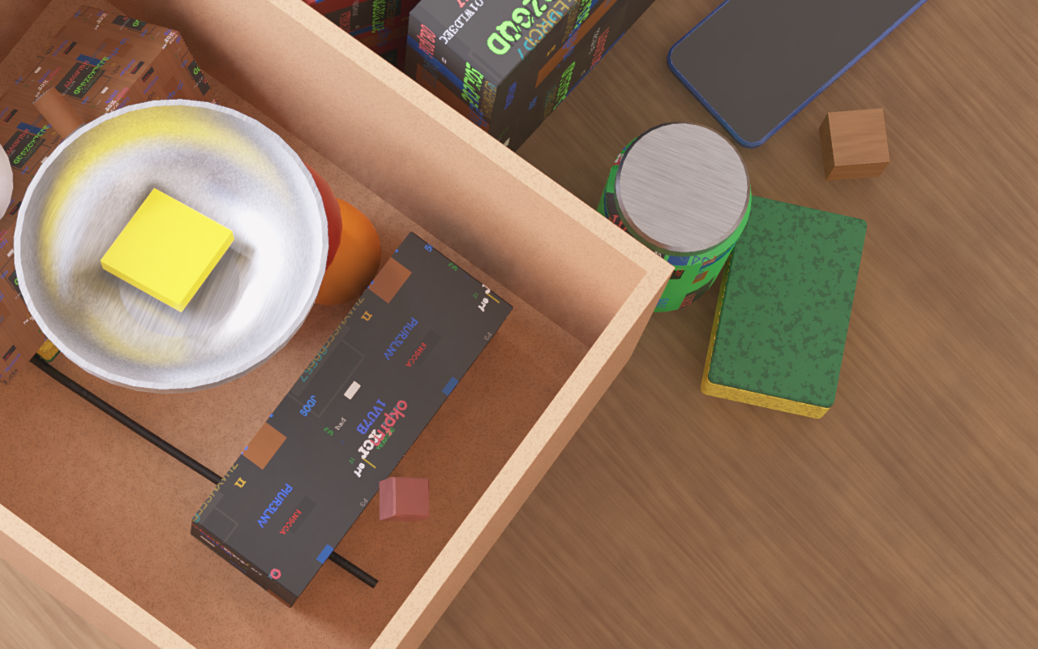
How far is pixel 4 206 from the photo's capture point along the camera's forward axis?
151.5cm

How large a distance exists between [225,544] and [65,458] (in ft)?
0.44

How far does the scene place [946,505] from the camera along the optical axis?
1669 mm

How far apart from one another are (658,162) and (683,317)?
0.15 meters

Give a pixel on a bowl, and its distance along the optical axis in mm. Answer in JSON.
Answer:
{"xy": [211, 182], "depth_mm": 1530}

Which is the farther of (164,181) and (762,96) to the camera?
(762,96)

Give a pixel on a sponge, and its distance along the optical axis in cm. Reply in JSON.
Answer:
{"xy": [785, 308], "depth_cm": 164.7}

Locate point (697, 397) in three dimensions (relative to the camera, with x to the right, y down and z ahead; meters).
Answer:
(0.102, 0.041, 1.673)

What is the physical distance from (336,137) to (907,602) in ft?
1.35

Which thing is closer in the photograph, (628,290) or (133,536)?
(628,290)

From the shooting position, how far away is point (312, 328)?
1.66 metres

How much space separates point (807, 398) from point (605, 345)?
0.22 metres

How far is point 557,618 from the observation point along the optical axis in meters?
1.64

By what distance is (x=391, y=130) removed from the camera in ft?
5.05

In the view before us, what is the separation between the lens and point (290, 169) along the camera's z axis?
1.50 meters

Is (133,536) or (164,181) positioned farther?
(133,536)

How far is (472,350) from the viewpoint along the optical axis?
158.9 cm

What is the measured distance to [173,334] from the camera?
1.51 metres

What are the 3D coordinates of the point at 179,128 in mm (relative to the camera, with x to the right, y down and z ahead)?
(-175, -101, 1514)
